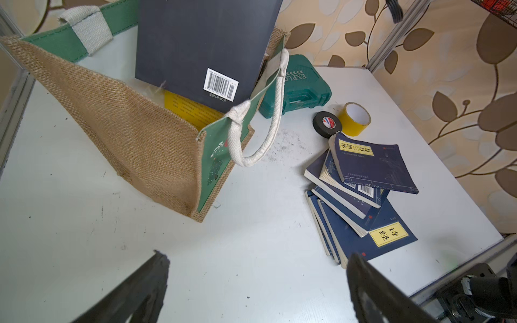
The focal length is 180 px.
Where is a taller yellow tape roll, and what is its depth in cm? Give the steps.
Position in the image: (354, 117)
Edge pixels: (343, 109), (363, 129)
Apparent size = √((363 - 343)² + (129 - 109)²) = 28 px
Physical size ≈ 7.9 cm
Depth = focal length × physical size / apparent size = 180 × 7.9 / 28 = 50.8 cm
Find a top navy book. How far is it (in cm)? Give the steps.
Position in the image: (202, 43)
Edge pixels: (137, 49), (263, 57)
Apparent size = √((263 - 137)² + (57 - 49)²) = 126 px
Physical size ≈ 16.6 cm
Depth = focal length × physical size / apparent size = 180 × 16.6 / 126 = 23.7 cm
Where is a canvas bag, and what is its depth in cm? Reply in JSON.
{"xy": [173, 160], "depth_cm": 19.1}
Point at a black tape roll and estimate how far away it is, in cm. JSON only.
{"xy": [325, 121], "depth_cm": 53.6}
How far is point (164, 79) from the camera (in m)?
0.256
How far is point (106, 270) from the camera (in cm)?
27.6
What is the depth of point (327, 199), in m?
0.381
